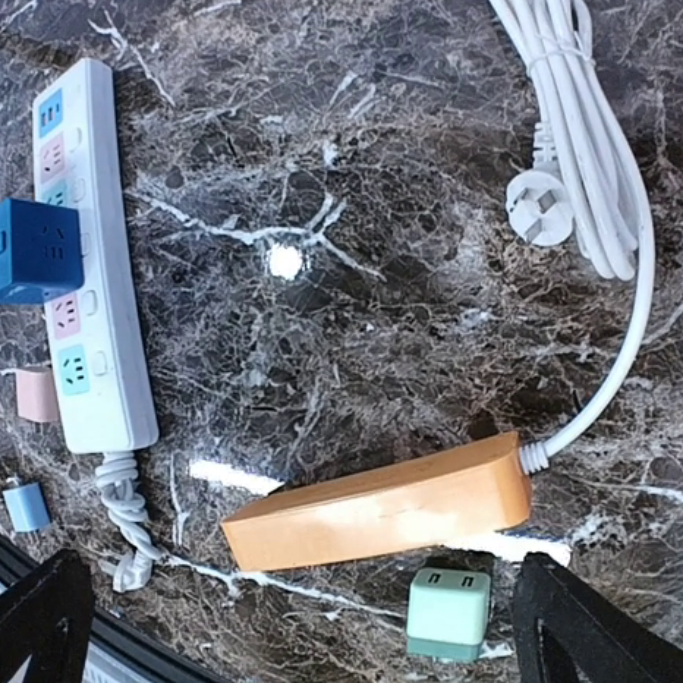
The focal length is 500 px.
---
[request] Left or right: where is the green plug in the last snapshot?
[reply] right
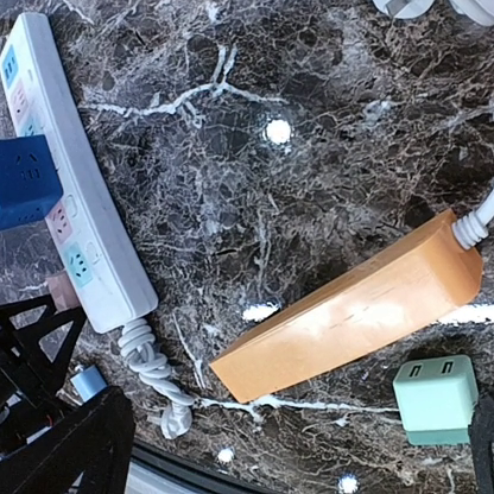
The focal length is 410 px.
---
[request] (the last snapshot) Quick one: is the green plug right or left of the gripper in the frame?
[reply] right
